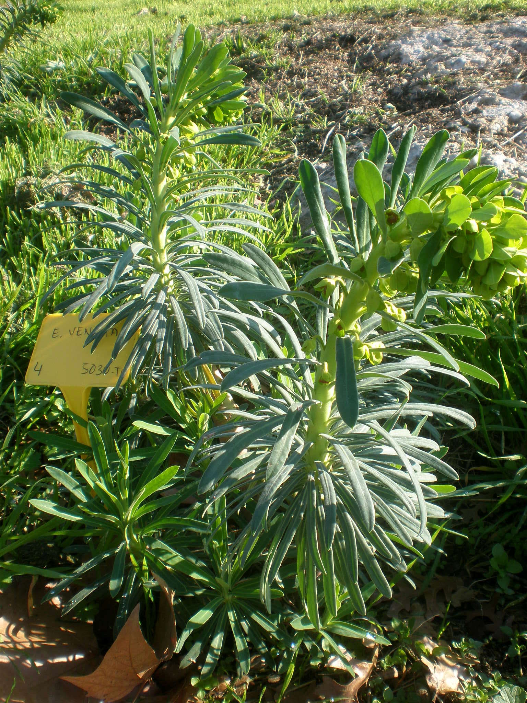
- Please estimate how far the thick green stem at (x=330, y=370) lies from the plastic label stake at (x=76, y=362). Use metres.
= 0.283
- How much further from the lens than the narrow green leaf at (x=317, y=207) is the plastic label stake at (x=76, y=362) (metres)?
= 0.164
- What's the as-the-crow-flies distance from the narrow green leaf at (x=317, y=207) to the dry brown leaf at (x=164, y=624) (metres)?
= 0.382
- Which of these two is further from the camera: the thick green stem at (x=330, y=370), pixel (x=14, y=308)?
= pixel (x=14, y=308)
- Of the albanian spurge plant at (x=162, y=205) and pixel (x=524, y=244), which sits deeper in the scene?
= albanian spurge plant at (x=162, y=205)
